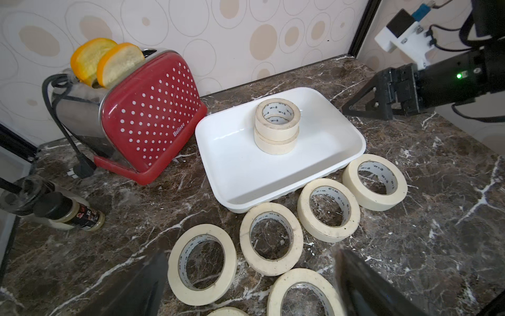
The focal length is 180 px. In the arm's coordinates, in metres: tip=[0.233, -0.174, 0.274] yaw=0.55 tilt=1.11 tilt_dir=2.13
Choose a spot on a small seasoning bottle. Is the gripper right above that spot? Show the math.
Small seasoning bottle: pixel (58, 207)
Spot straight below the gripper: (253, 285)
Gap right in the image ≈ -0.320 m
Gap up in the image ≈ 0.096 m
Image right, in the arm's axes = (cos(yaw), sin(yaw)) = (cos(0.55), sin(0.55)) = (0.853, 0.523)
Image up, in the arm's axes = (-sin(yaw), cos(yaw)) = (-0.523, 0.853)
Move = gap right · image right + gap up · image up = -0.320 · (0.853, 0.523) + 0.096 · (-0.523, 0.853) = (-0.323, -0.085) m
New position = tip + move = (0.233, -0.174) + (-0.323, -0.085) = (-0.090, -0.259) m
Distance to move = √((-0.323)² + (-0.085)²) = 0.334 m
Lined up (within 0.02 m)? 0.334 ≥ 0.02, so no
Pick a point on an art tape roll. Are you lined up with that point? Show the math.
Art tape roll: pixel (374, 201)
Spot straight below the gripper: (253, 285)
Gap right in the image ≈ 0.245 m
Gap up in the image ≈ 0.129 m
Image right, in the arm's axes = (cos(yaw), sin(yaw)) = (cos(0.55), sin(0.55)) = (0.853, 0.523)
Image up, in the arm's axes = (-sin(yaw), cos(yaw)) = (-0.523, 0.853)
Move = gap right · image right + gap up · image up = 0.245 · (0.853, 0.523) + 0.129 · (-0.523, 0.853) = (0.142, 0.238) m
New position = tip + move = (0.233, -0.174) + (0.142, 0.238) = (0.375, 0.064) m
Distance to move = √(0.142² + 0.238²) = 0.277 m
Lined up (within 0.02 m)? 0.277 ≥ 0.02, so no
